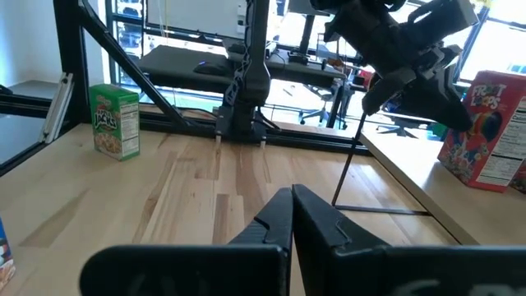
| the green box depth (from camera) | 45.5 cm |
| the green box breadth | 8.6 cm |
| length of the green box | 13.2 cm |
